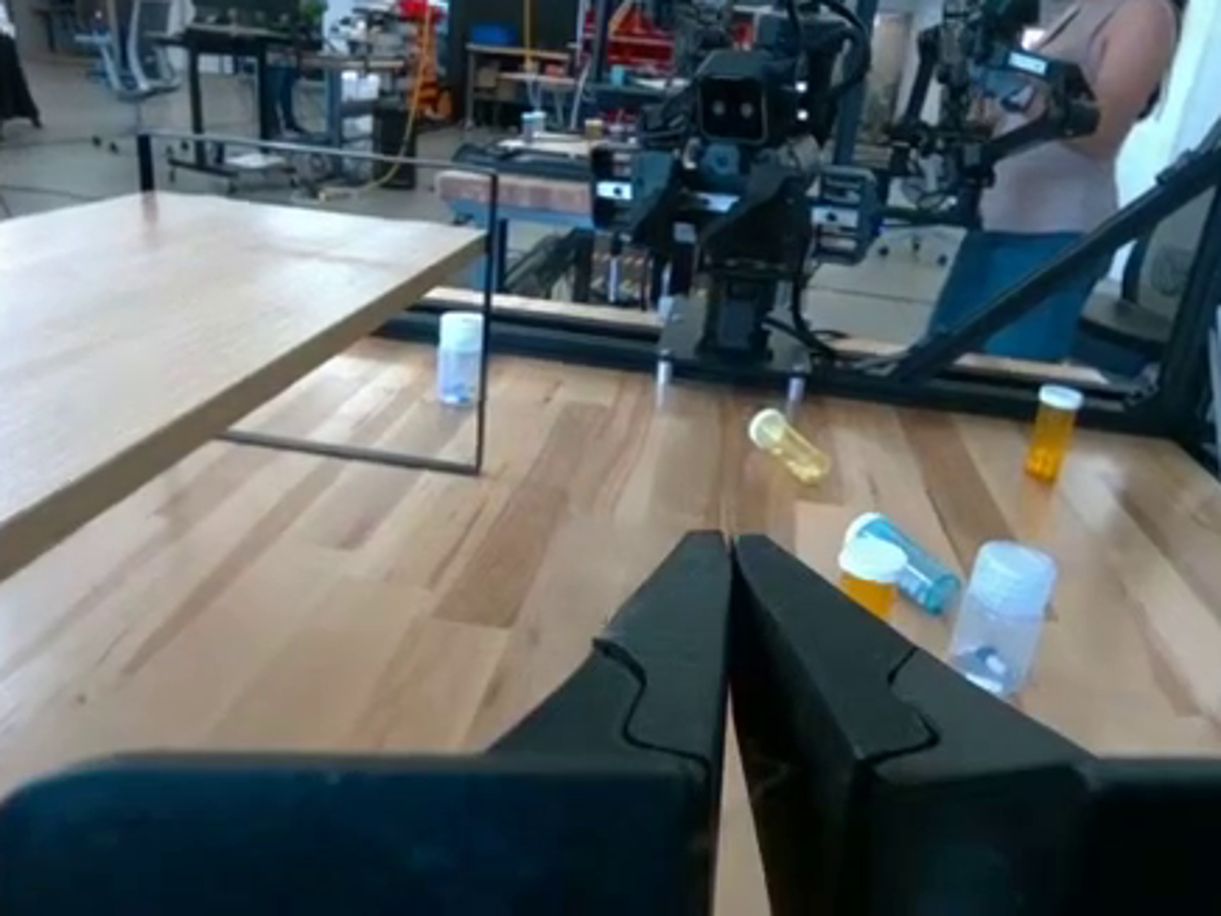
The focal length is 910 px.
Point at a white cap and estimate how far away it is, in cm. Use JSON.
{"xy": [1017, 570], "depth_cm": 37.7}
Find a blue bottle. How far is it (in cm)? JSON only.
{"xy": [928, 581], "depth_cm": 45.7}
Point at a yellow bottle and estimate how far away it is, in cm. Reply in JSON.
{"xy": [774, 435], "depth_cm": 61.5}
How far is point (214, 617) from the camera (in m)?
0.395
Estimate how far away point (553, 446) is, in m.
0.597
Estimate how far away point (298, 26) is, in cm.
359.4
